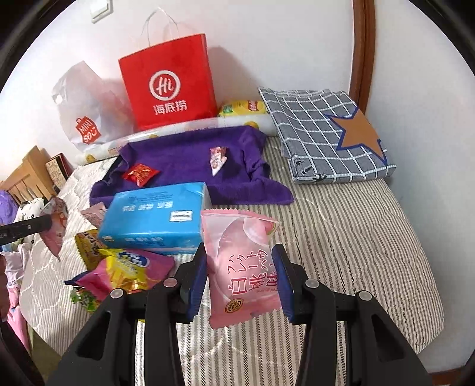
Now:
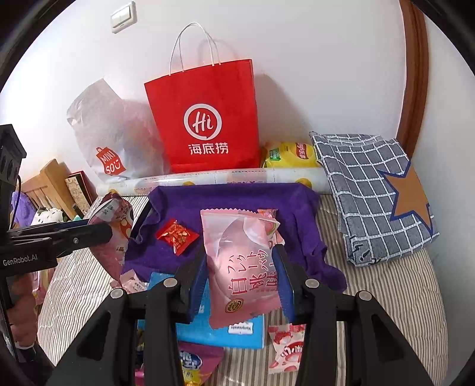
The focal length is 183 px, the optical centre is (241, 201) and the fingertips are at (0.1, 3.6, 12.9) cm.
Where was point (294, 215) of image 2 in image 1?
[241, 149]
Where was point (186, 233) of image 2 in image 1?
[148, 170]
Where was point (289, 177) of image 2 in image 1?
[238, 122]
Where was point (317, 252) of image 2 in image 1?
[257, 165]
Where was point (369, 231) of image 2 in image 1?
[311, 153]
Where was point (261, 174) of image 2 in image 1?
[213, 121]
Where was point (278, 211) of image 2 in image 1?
[227, 149]
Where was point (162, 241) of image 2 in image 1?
[129, 181]
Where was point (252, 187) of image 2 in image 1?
[205, 133]
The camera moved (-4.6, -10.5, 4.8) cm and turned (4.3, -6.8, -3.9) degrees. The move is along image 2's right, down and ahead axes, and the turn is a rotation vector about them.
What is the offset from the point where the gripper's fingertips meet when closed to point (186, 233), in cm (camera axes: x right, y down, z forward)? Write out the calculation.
Same point in image 1: (148, 170)
Lens distortion: too large to triangulate
Estimated depth ≈ 31.1 cm
Right of the camera ≈ -9.7 cm
Down from the camera ≈ 5.6 cm
Offset = (right, down, depth) - fingertips = (-9.7, 5.6, 31.1) - (0.1, 3.6, 12.9) = (-9.8, 2.0, 18.2) cm
Would the fingertips close on that exact spot? no
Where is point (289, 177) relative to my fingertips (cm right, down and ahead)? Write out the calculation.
Same point in image 1: (238, 122)
Lens distortion: too large to triangulate
Estimated depth ≈ 36.3 cm
Right of the camera ≈ 9.8 cm
Down from the camera ≈ -4.9 cm
Offset = (right, down, depth) - fingertips = (9.8, -4.9, 36.3) - (0.1, 3.6, 12.9) = (9.7, -8.5, 23.4) cm
Would the fingertips close on that exact spot? no
